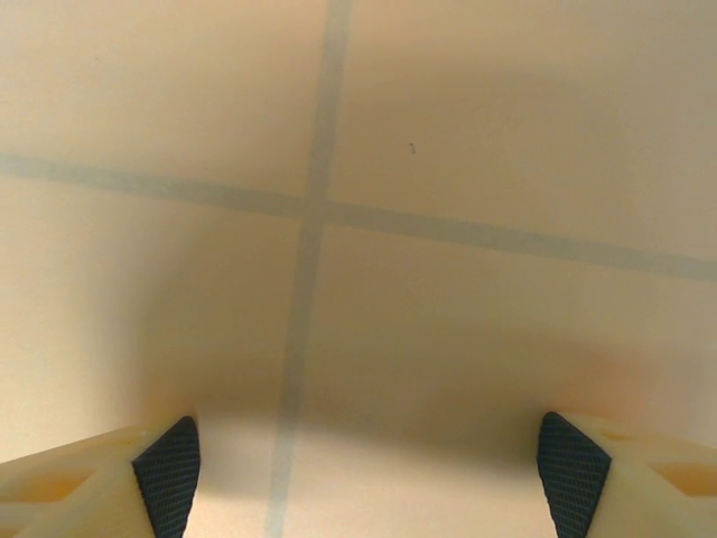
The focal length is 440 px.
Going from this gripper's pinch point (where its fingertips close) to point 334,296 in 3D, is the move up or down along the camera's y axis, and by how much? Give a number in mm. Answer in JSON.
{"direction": "up", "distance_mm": 30}

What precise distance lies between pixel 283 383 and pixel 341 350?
0.014 m

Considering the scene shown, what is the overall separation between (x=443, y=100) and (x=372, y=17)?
0.018m

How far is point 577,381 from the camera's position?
3.50 inches

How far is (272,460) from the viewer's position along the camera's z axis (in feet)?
0.310

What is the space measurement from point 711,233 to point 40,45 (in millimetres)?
126

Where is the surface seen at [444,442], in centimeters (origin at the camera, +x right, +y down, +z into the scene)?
(1.8, 3.5, 9.3)

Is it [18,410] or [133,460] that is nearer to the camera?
[133,460]

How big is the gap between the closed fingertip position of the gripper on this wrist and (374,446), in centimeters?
0.3

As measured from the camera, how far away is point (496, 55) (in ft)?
0.249

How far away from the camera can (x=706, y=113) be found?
0.077 meters

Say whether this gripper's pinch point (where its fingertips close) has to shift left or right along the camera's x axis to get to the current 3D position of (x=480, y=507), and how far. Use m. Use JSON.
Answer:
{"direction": "right", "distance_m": 0.025}

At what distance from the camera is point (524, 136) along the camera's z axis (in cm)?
7.9

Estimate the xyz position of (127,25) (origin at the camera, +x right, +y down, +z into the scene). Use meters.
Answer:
(-0.040, -0.043, 0.076)

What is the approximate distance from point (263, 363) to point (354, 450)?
1.05 inches

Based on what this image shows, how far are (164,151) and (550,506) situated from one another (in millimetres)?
101

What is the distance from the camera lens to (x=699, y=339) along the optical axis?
8.6cm

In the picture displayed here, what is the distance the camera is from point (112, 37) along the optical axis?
3.02 inches

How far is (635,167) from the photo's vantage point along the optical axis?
79 mm

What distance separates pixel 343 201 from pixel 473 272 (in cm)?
2.8

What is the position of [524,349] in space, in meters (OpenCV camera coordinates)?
(0.033, 0.015, 0.088)

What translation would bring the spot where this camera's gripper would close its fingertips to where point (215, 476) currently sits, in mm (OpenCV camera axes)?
(-33, 10, 3)

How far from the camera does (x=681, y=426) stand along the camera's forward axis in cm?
9.1
